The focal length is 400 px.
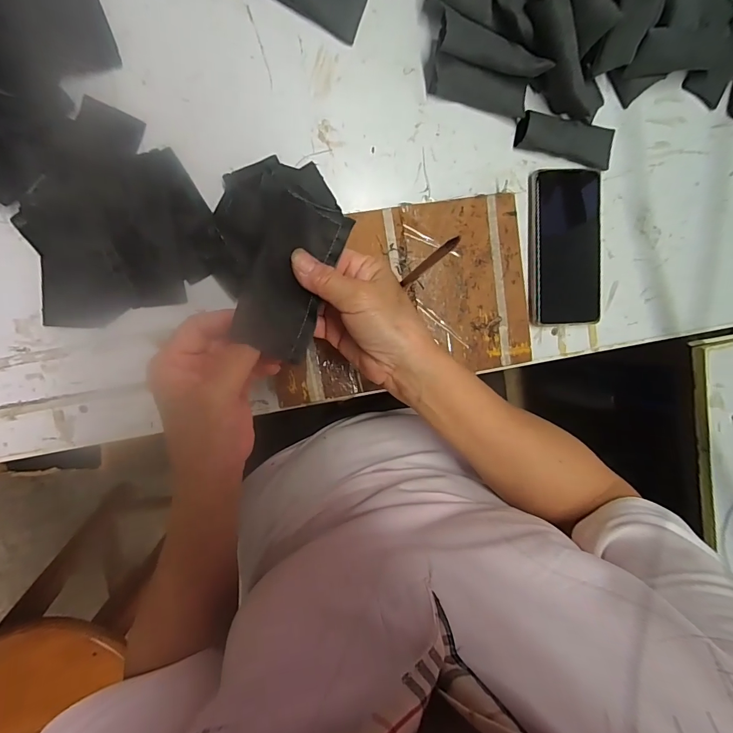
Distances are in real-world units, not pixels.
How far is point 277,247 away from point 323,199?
0.452 ft

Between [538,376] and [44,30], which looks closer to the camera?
[44,30]

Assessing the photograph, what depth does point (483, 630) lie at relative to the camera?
0.678 feet

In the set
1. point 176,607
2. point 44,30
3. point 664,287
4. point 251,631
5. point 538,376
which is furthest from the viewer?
point 538,376

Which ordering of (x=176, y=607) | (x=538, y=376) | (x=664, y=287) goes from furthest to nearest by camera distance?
(x=538, y=376) → (x=664, y=287) → (x=176, y=607)

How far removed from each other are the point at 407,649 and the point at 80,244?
0.41m

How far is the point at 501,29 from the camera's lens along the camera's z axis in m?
0.38

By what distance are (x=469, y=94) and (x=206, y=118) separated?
0.848 feet

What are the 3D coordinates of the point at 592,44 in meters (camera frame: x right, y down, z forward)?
(0.204, -0.292, 0.366)

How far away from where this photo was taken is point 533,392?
3.314 ft

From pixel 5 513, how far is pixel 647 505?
57.16 inches

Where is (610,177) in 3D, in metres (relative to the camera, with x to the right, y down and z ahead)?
(0.261, -0.202, 0.431)

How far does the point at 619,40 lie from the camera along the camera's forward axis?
36.8 cm

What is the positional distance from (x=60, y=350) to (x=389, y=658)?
389mm

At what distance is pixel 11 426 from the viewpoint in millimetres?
380

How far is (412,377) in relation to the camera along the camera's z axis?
27.1 cm

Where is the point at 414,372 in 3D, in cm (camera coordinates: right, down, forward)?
(3.2, 0.4, 26.8)

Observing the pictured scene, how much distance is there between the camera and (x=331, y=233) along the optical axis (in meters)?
0.29

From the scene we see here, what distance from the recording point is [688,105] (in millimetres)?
439

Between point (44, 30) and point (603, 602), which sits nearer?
point (603, 602)

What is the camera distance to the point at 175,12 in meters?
0.37

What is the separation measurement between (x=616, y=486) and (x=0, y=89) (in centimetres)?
59.5

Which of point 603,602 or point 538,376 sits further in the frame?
point 538,376
